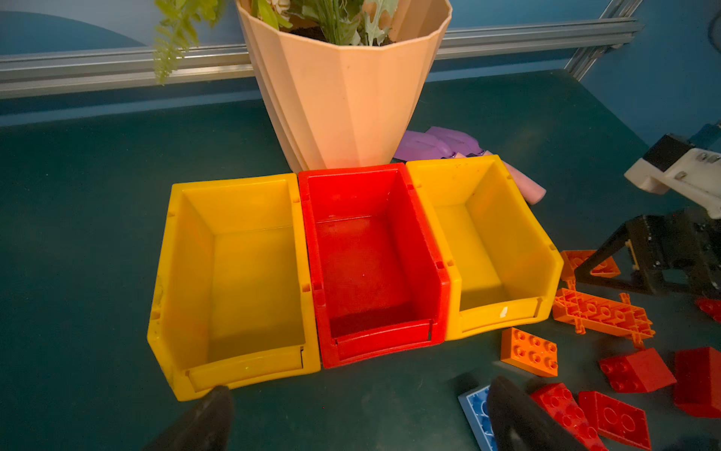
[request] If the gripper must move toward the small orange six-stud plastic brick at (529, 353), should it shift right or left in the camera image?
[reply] Right
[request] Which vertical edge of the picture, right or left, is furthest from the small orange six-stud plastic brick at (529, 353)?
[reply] Left
